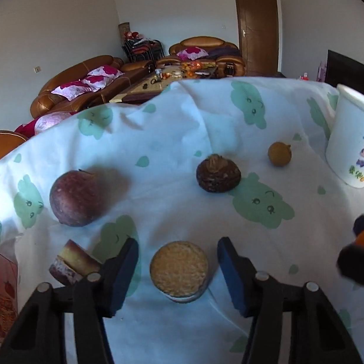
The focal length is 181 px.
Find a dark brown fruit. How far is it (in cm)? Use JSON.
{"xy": [218, 175], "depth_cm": 14.5}
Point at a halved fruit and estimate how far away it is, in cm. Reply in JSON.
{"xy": [179, 268], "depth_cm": 9.3}
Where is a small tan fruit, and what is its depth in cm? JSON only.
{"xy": [279, 153], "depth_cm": 15.7}
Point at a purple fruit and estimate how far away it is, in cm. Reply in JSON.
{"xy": [77, 198], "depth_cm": 12.7}
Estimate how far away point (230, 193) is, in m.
0.155
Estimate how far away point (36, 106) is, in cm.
154.0
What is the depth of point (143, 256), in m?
0.129
